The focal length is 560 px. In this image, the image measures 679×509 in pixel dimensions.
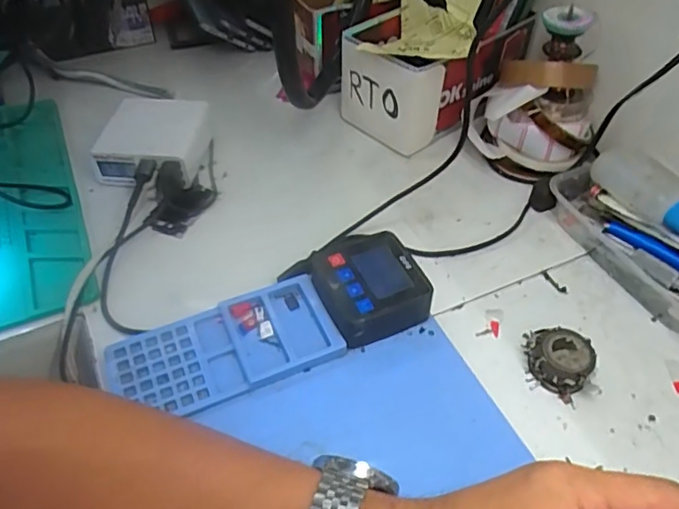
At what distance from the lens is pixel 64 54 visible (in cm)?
71.5

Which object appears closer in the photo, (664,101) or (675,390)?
(675,390)

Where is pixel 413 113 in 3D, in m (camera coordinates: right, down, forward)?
(0.068, -0.131, 0.523)

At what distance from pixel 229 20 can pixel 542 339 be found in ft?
1.68

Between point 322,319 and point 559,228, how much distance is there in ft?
0.77

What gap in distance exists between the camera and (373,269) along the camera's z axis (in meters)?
0.40

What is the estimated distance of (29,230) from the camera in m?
0.48

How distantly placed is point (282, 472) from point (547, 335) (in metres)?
0.21

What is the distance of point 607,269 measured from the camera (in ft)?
1.47

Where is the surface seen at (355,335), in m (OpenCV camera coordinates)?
(0.011, 0.055, 0.381)

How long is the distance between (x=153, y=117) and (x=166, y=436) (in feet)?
1.13

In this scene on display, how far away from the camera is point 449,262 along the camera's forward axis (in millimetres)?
459

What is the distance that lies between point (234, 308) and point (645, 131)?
0.38 metres

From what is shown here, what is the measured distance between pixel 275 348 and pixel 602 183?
0.995 feet

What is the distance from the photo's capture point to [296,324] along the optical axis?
0.41 meters

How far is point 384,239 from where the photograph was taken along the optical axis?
42.5cm

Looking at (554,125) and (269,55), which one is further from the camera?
(269,55)

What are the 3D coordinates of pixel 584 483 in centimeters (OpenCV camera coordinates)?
(10.3, 9.6, 23.7)

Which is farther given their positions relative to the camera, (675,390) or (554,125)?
(554,125)

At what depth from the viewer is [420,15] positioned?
544mm

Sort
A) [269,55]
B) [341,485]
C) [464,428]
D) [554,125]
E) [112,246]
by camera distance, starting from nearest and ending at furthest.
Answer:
[341,485] < [464,428] < [112,246] < [554,125] < [269,55]

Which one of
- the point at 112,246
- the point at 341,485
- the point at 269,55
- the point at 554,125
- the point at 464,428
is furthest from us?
the point at 269,55

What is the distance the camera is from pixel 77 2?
691 mm
